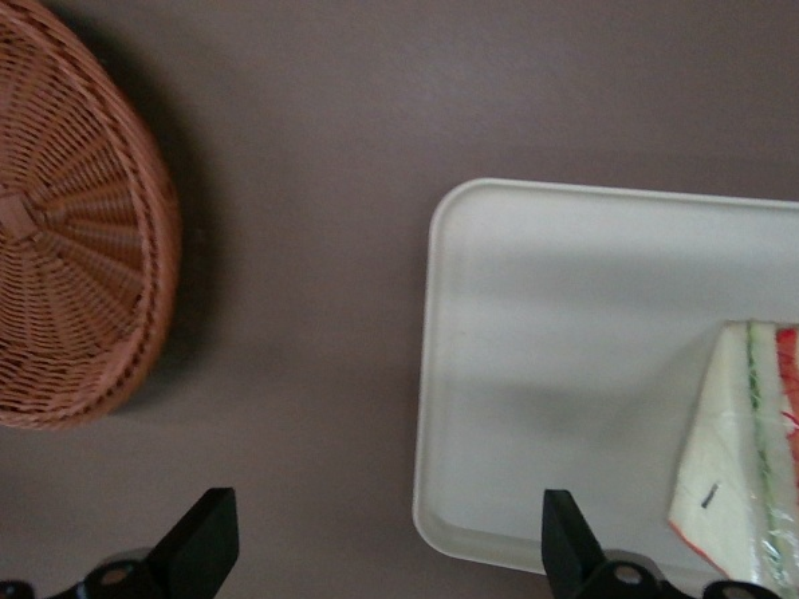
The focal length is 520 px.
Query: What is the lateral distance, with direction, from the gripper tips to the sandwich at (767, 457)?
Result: 0.187 metres right
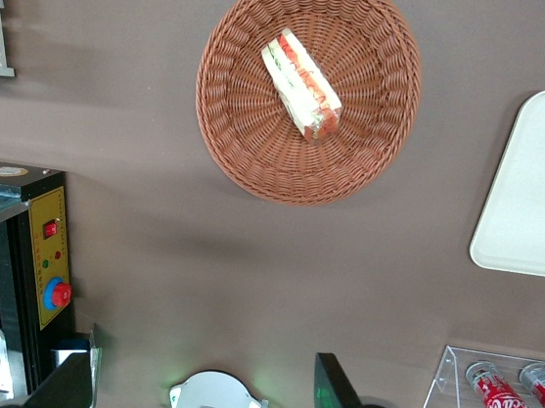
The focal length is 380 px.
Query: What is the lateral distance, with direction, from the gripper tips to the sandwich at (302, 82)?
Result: 0.097 metres right
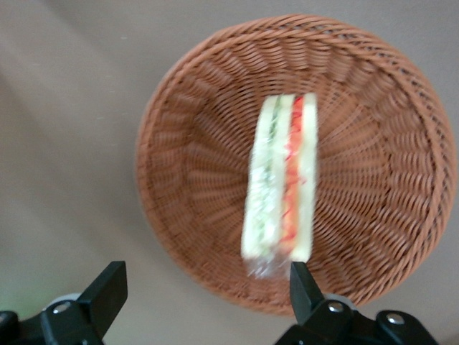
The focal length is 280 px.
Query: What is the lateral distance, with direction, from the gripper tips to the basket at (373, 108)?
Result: 0.146 metres right
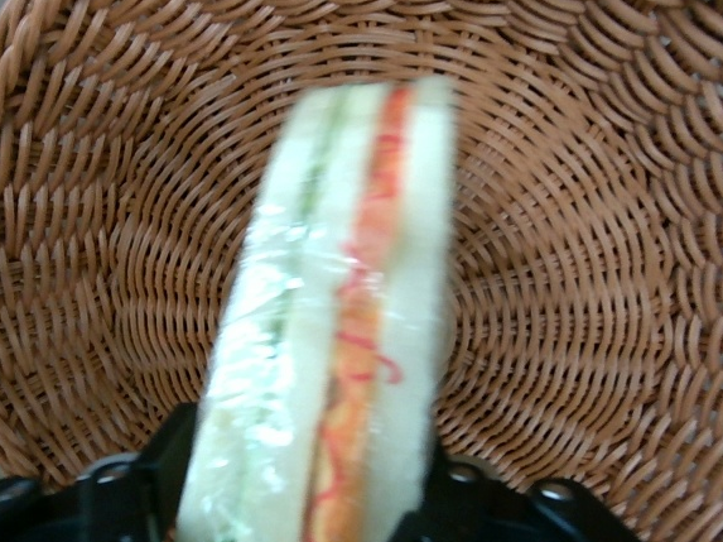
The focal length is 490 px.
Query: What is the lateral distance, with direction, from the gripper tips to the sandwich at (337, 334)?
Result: 0.011 metres right
